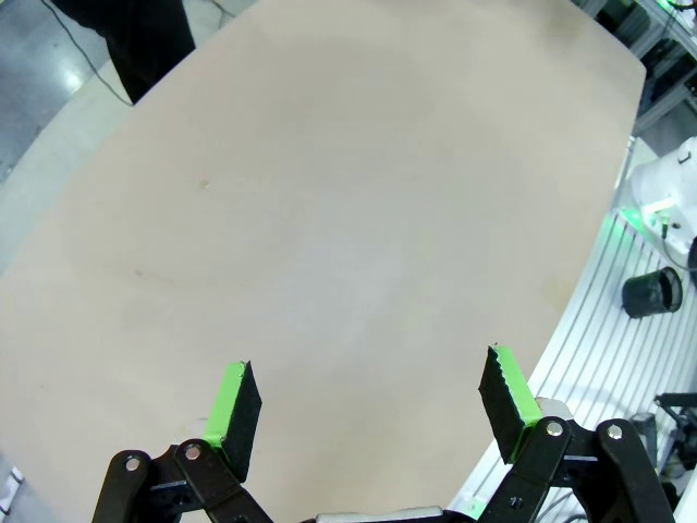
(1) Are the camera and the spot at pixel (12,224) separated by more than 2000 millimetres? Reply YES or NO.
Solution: NO
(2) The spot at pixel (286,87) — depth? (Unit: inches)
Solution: 18.8 inches from the camera.
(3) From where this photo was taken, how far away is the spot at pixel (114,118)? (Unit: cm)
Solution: Maybe 139.1 centimetres.
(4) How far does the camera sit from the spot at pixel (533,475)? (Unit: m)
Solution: Its depth is about 0.074 metres.
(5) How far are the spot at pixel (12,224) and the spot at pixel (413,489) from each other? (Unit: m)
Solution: Somewhere around 1.789 metres.
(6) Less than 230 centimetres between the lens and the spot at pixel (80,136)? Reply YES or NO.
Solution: YES
